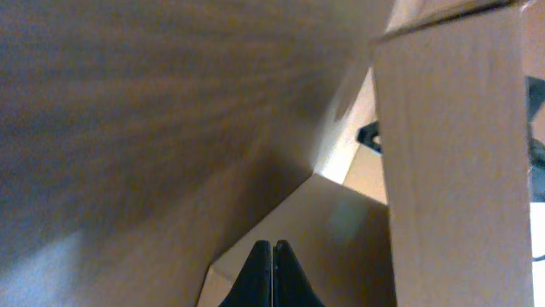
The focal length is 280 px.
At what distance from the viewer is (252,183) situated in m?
0.154

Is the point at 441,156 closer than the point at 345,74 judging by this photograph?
Yes

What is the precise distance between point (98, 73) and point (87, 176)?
22 mm

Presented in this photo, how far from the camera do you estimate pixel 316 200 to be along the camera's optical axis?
25.8 cm

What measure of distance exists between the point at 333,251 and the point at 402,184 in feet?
0.355

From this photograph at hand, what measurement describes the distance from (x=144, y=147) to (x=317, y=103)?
6.03 inches

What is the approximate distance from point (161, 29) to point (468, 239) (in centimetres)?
11.0

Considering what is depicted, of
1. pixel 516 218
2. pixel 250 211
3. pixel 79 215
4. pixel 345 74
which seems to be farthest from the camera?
pixel 345 74

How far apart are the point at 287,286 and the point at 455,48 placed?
0.080m

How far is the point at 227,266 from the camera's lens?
0.492ft

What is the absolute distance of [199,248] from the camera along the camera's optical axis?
0.126 metres

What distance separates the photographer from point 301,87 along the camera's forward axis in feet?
0.522

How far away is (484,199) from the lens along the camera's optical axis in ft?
0.285

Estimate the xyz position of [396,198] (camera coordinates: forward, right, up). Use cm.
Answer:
(9.9, 4.4, -1.6)

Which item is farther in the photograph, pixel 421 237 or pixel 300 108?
pixel 300 108

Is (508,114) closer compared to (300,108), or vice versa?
(508,114)

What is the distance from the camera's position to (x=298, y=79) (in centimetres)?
14.9

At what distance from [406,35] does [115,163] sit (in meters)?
0.089

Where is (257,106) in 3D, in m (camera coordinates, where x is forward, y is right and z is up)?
(0.119, -0.006, 0.020)

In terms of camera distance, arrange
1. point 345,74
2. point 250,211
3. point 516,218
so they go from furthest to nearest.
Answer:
point 345,74 → point 250,211 → point 516,218

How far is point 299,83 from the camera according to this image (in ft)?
0.501

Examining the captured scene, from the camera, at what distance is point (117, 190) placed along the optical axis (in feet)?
0.226

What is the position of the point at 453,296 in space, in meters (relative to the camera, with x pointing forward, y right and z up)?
(0.100, 0.066, -0.052)
